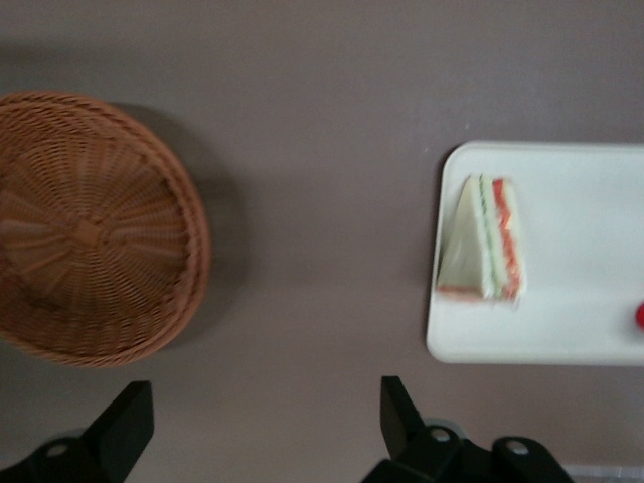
Operator: Identify the one closer to the camera: the point at (x=389, y=183) or the point at (x=591, y=439). Format: JSON
Robot: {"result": "point at (x=389, y=183)"}
Operator: please estimate depth for the tray seen at (x=594, y=322)
In centimeters, please. Format: JSON
Robot: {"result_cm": 48.2}
Operator: Farther one, the point at (x=573, y=397) or the point at (x=260, y=129)? Format: JSON
Robot: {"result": "point at (x=573, y=397)"}
Operator: Which lies at a shorter distance from the camera: the point at (x=546, y=83) or the point at (x=554, y=329)? Format: JSON
Robot: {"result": "point at (x=546, y=83)"}
Operator: Find the depth of the point at (x=541, y=170). In centimeters, please. Format: JSON
Robot: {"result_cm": 44.0}
Operator: What's the straight distance from the tray seen at (x=594, y=322) over to the point at (x=554, y=329) (centimeters)? Format: JSON
Robot: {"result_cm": 4.9}
